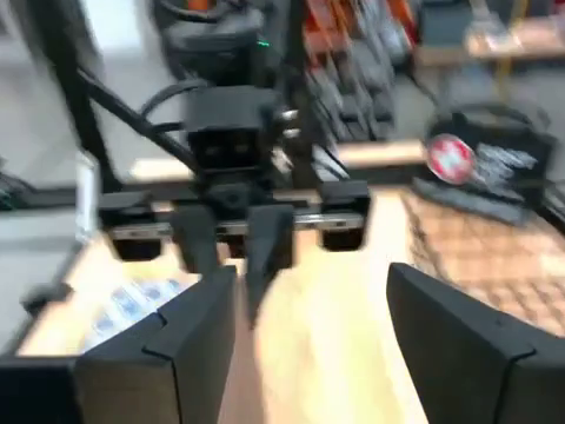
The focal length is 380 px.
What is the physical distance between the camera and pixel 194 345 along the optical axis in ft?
0.218

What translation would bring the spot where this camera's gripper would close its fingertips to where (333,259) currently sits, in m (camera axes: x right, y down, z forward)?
(0.062, 0.047, 0.421)

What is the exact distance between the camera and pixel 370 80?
6.972ft

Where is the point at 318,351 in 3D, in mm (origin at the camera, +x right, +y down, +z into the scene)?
(38, 149, 404)

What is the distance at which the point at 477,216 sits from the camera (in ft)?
1.940

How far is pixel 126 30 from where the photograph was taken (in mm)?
4138

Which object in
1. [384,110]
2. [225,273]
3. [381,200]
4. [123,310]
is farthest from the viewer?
[384,110]

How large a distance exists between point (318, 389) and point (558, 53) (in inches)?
88.89

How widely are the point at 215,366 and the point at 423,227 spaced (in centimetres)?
54.7

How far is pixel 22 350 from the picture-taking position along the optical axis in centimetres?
42.7

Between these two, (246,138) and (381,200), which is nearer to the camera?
(246,138)

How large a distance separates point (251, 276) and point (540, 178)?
1.639 ft

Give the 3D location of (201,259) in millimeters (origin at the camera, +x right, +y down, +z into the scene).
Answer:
(-43, 25, 200)

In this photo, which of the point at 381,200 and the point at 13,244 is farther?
the point at 13,244

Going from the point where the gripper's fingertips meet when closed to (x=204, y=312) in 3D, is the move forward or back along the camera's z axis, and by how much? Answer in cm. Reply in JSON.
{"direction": "back", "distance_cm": 3.5}

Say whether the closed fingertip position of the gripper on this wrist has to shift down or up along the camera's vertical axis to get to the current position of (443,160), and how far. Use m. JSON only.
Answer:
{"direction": "up", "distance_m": 0.098}

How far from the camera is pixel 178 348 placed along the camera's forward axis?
61 mm

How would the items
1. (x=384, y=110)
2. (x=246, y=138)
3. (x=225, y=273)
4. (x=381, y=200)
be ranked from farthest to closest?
(x=384, y=110)
(x=381, y=200)
(x=246, y=138)
(x=225, y=273)

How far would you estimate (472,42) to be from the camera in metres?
2.066

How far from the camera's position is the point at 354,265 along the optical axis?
0.518 m

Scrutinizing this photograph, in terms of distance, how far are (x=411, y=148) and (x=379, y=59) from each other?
1462 millimetres

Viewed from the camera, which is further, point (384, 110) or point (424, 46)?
point (384, 110)

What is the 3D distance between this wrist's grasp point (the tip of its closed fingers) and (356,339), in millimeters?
335

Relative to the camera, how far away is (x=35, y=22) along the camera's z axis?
0.532m

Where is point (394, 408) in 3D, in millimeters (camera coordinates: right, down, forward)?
(103, 180, 347)

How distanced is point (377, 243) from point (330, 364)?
21.7 cm

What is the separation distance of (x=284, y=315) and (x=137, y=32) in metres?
4.565
